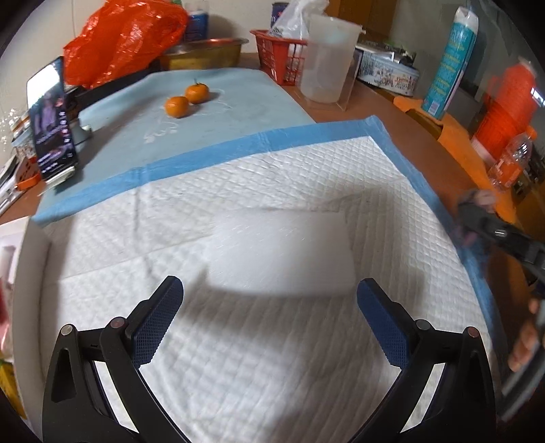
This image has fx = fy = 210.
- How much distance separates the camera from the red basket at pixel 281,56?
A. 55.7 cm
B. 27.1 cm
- B. 27.1 cm
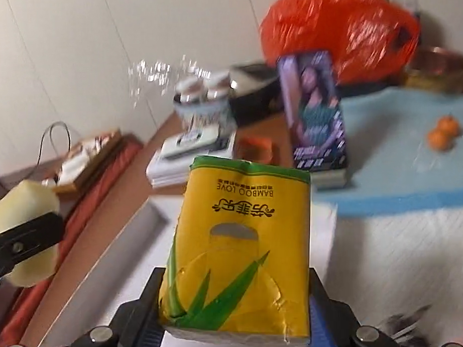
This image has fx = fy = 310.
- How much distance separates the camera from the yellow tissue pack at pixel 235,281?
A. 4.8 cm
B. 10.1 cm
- B. 10.1 cm
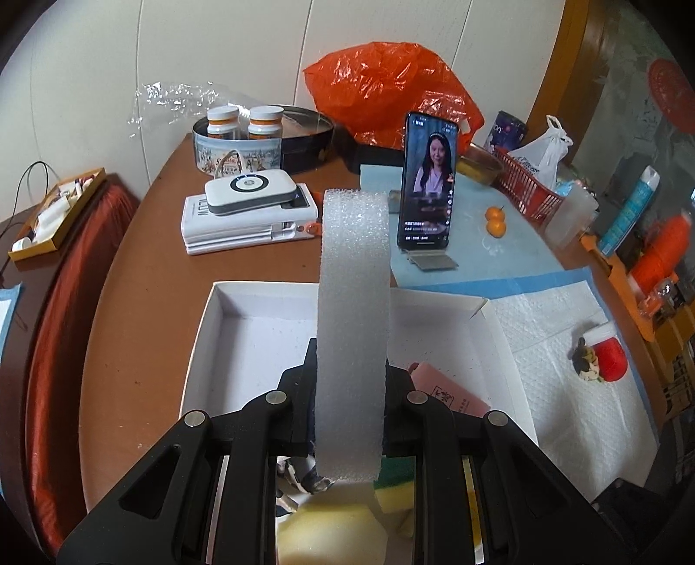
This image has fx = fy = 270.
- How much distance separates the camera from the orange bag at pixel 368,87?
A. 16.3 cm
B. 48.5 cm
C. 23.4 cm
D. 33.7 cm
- D. 33.7 cm
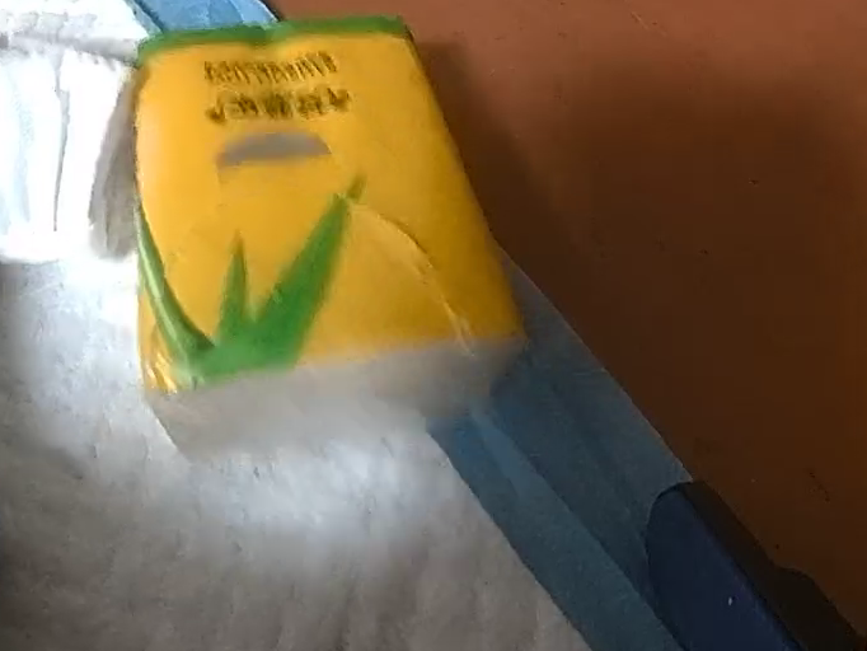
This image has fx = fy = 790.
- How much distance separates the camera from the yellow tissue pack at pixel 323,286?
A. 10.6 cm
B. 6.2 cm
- A. 10.6 cm
